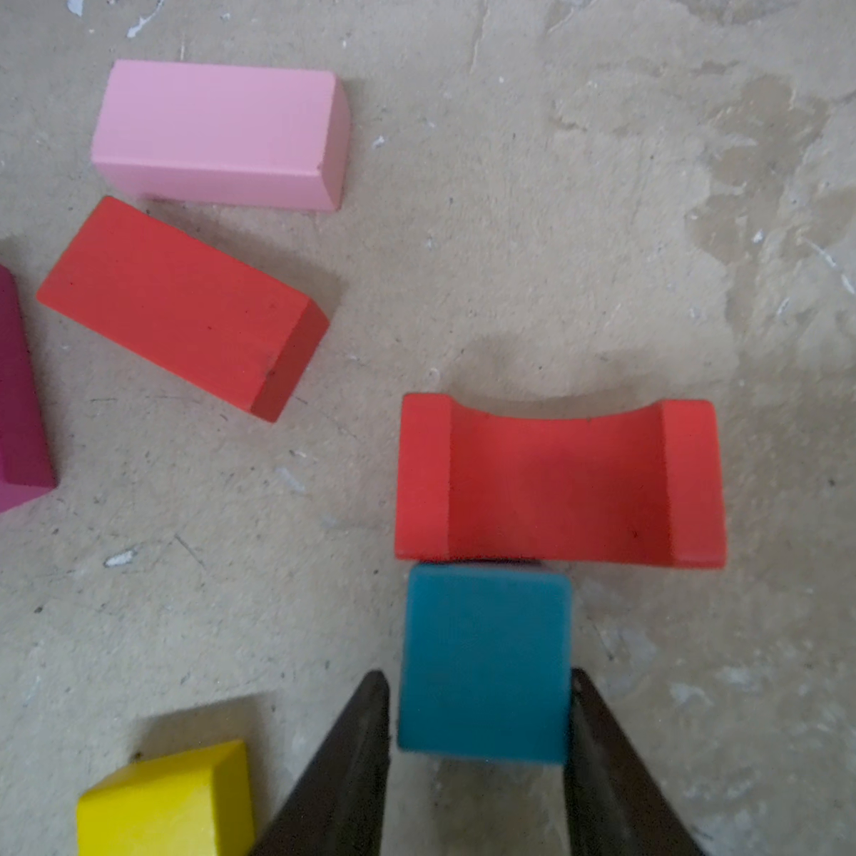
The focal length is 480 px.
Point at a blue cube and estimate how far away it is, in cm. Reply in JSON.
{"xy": [488, 616], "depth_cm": 8.5}
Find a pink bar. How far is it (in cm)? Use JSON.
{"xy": [227, 135], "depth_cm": 12.1}
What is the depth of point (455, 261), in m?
0.130
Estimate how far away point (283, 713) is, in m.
0.110
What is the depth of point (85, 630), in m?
0.114
